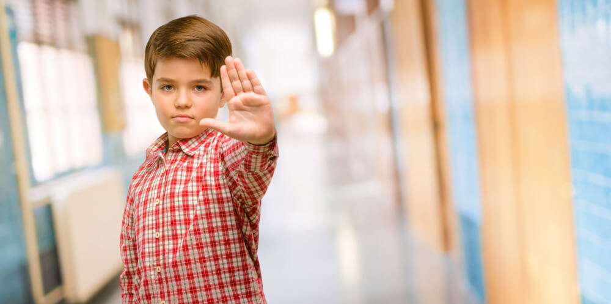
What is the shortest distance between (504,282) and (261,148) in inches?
92.3

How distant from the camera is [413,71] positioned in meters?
4.82

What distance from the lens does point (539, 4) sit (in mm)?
2078

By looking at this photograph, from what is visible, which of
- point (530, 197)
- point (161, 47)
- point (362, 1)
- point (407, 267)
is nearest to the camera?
point (161, 47)

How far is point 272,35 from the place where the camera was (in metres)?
18.1

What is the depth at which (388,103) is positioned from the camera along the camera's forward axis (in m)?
6.63

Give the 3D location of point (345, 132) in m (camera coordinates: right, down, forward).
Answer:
(1.01, -0.50, 13.92)

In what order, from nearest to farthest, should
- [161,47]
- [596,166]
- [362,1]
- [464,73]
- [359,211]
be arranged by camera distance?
[161,47] < [596,166] < [464,73] < [359,211] < [362,1]

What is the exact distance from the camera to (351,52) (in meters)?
9.98

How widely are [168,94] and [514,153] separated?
2.02 metres

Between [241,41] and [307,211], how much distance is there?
5046 mm

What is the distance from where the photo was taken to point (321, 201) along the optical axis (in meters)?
7.17

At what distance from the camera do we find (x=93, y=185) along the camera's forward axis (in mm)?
3885

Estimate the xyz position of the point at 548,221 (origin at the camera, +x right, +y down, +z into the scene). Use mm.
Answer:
(951, 270, 2152)

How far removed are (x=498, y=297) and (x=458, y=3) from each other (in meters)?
1.77

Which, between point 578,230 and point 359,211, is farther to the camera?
point 359,211

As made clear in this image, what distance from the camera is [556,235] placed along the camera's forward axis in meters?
2.09

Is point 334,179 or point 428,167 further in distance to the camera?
point 334,179

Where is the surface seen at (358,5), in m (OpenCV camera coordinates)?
(0.92, -2.51, 9.42)

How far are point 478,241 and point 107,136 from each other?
3.03 m

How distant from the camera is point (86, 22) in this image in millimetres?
4293

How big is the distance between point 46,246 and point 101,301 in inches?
20.7

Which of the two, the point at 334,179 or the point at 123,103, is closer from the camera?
the point at 123,103
